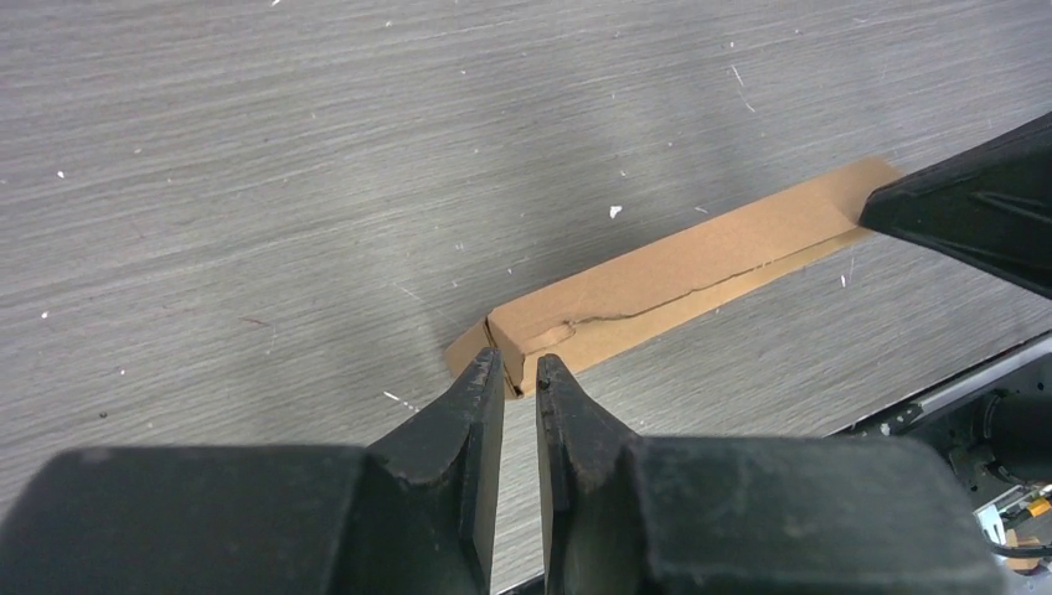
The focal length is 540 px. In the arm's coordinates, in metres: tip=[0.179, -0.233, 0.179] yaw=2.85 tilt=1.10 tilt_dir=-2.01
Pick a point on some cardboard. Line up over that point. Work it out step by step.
Cardboard: pixel (612, 306)
Going straight down, the gripper lands at: (438, 390)
Offset right in the image: about 0.040 m
Offset up in the image: about 0.023 m
Image right, in the arm's axes = (cos(yaw), sin(yaw)) = (cos(2.85), sin(2.85)) = (-0.958, 0.287)
Image up, in the arm's axes = (-sin(yaw), cos(yaw)) = (-0.287, -0.958)
Move = offset right * image right + offset up * image up = 0.040 * (-0.958, 0.287) + 0.023 * (-0.287, -0.958) = (-0.045, -0.011) m
Goal = tip + move = (0.179, -0.233) + (-0.045, -0.011) = (0.134, -0.244) m
Distance to move = sqrt((-0.045)^2 + (-0.011)^2) = 0.046 m
Lined up to begin with (within 0.02 m)? 0.046 >= 0.02, so no
